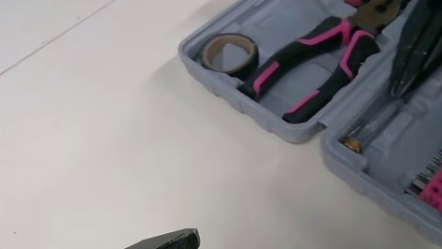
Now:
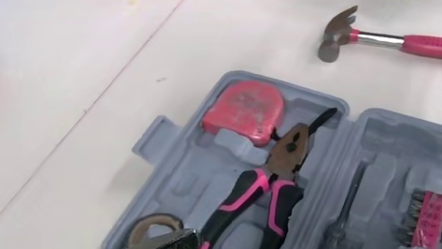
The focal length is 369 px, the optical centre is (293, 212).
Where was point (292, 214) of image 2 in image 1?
[365, 62]
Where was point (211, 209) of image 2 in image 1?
[289, 40]
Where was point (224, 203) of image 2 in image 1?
[303, 37]
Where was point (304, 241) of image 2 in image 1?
[370, 84]
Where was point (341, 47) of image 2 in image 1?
out of view
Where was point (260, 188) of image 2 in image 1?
[340, 33]
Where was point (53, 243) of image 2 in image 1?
[136, 41]
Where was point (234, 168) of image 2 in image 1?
[319, 15]
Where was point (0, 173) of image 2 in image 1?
out of view
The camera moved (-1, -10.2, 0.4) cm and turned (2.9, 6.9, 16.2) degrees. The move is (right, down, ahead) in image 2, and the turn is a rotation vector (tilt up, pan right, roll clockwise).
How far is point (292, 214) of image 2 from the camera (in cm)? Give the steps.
In image 1: (365, 62)
Lens distortion: small
Corrected for the turn = (365, 62) rotated by (-2.9, -6.9, -16.2) degrees = (279, 77)
Parallax in y = 77 − 214 = -137 px
Pixels from centre = 77 − 212 = -135 px
Depth = (focal length × move down − pixels from centre × move ahead) ÷ parallax = (369 × (-10.2) − (-135) × 0.4) ÷ (-137) = (-3763.8 − (-54)) ÷ (-137) = -3709.8 ÷ (-137) = 27.1 cm
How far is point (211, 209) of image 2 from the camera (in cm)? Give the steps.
In image 1: (289, 40)
Lens distortion: small
Corrected for the turn = (289, 40) rotated by (-2.9, -6.9, -16.2) degrees = (200, 74)
Parallax in y = 74 − 209 = -135 px
Pixels from centre = 74 − 212 = -138 px
Depth = (focal length × move down − pixels from centre × move ahead) ÷ parallax = (369 × (-10.2) − (-138) × 0.4) ÷ (-135) = (-3763.8 − (-55.2)) ÷ (-135) = -3708.6 ÷ (-135) = 27.5 cm
